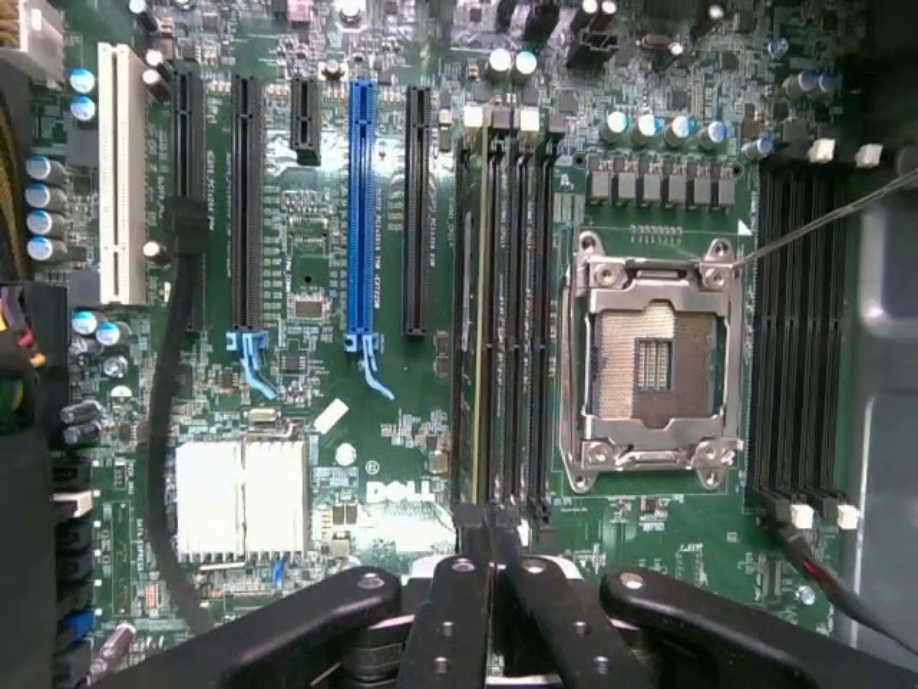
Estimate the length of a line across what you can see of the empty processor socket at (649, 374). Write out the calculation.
Real size ≈ 8.4 cm
Opposite edges: (648, 469), (651, 260)
Apparent size = √((651 - 648)² + (469 - 260)²) = 209 px
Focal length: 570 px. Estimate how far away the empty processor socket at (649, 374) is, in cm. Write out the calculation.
Distance = focal length × real size / apparent size = 570 × 8.4 / 209 = 22.9 cm
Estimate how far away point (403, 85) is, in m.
0.214
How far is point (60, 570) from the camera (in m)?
0.200
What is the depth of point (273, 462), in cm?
20.8
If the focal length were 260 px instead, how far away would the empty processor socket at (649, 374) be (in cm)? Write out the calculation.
Distance = focal length × real size / apparent size = 260 × 8.4 / 209 = 10.4 cm
